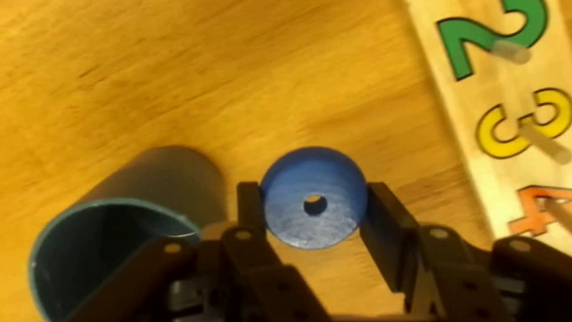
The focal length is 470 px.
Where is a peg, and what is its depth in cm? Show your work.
Position in the image: (559, 153)
Edges: (520, 127), (570, 161)
Apparent size = √((570 − 520)² + (161 − 127)²) = 60 px
True size ≈ 2.6 cm
Depth = focal length × true size ÷ apparent size = 470 × 2.6 ÷ 60 = 20.4 cm
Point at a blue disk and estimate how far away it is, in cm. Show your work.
Position in the image: (313, 183)
Edges: (307, 148), (322, 247)
Apparent size = √((322 − 307)² + (247 − 148)²) = 100 px
True size ≈ 3.4 cm
Depth = focal length × true size ÷ apparent size = 470 × 3.4 ÷ 100 = 16.0 cm
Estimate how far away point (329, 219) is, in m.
0.157
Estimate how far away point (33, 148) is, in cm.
24.2
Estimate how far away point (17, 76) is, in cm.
22.9
